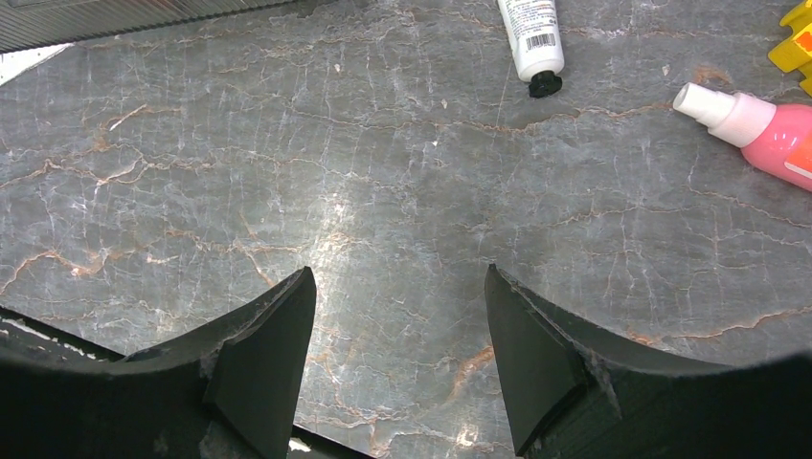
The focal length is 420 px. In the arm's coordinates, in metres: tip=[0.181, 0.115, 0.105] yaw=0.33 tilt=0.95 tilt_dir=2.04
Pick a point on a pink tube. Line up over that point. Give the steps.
Pink tube: pixel (780, 134)
Spot straight below the gripper: (431, 267)
Offset right in the picture: about 0.168 m
Offset up in the picture: about 0.064 m
Picture right, in the arm's axes = (cos(yaw), sin(yaw)) = (cos(0.33), sin(0.33)) = (0.946, 0.324)
Picture up, in the arm's axes = (-sin(yaw), cos(yaw)) = (-0.324, 0.946)
Move = offset right * picture right + offset up * picture up = 0.168 * (0.946, 0.324) + 0.064 * (-0.324, 0.946) = (0.138, 0.115) m
Target = tip + move = (0.181, 0.115) + (0.138, 0.115) = (0.319, 0.230) m
Distance to move = sqrt(0.138^2 + 0.115^2) = 0.180 m
Lined up to begin with (within 0.02 m)? 0.180 >= 0.02, so no
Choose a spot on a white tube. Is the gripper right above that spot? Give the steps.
White tube: pixel (531, 29)
Spot straight below the gripper: (431, 267)
Offset right in the picture: about 0.058 m
Offset up in the picture: about 0.128 m
Picture right, in the arm's axes = (cos(yaw), sin(yaw)) = (cos(0.33), sin(0.33)) = (0.946, 0.324)
Picture up, in the arm's axes = (-sin(yaw), cos(yaw)) = (-0.324, 0.946)
Move = offset right * picture right + offset up * picture up = 0.058 * (0.946, 0.324) + 0.128 * (-0.324, 0.946) = (0.013, 0.140) m
Target = tip + move = (0.181, 0.115) + (0.013, 0.140) = (0.194, 0.255) m
Distance to move = sqrt(0.013^2 + 0.140^2) = 0.141 m
Lined up (within 0.02 m)? 0.141 >= 0.02, so no
